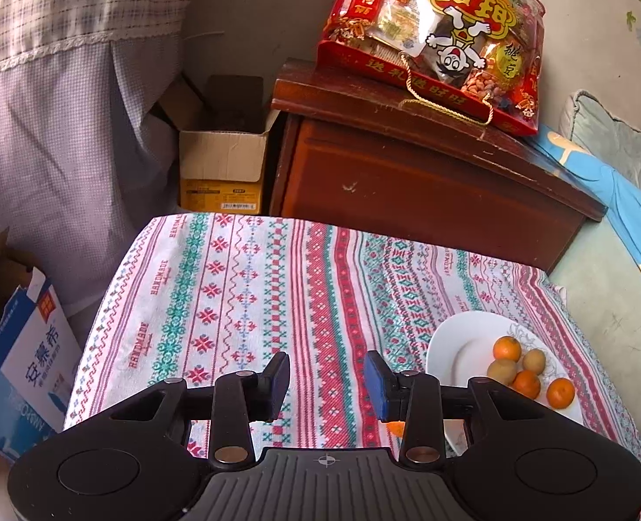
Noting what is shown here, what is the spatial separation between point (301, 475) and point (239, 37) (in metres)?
0.72

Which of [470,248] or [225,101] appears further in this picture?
[225,101]

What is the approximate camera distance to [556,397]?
240mm

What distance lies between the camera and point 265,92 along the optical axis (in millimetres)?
631

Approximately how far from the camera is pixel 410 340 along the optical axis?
28.2cm

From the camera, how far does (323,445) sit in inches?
7.58

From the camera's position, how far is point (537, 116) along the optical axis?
444mm

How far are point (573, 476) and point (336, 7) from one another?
574mm

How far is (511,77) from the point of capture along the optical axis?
415 mm

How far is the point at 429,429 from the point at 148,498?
0.06m

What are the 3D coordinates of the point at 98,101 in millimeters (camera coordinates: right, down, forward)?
(-255, -187, 279)

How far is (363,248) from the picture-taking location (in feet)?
1.16

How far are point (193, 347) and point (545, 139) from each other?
667 millimetres

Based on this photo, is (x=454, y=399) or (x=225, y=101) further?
(x=225, y=101)

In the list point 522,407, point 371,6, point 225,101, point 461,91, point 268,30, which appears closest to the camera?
point 522,407

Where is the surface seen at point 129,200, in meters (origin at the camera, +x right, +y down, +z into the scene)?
(-0.264, -0.087, 0.392)

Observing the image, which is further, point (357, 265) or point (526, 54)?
point (526, 54)

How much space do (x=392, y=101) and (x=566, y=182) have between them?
0.813 ft

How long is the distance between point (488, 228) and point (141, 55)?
0.49 metres

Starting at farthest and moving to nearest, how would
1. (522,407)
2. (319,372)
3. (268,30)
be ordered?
(268,30) → (319,372) → (522,407)

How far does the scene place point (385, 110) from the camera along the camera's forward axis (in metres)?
0.27

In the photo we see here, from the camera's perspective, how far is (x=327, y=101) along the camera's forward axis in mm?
267

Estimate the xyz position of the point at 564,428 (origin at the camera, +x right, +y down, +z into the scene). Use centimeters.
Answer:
(5.6, 3.8, 5.2)
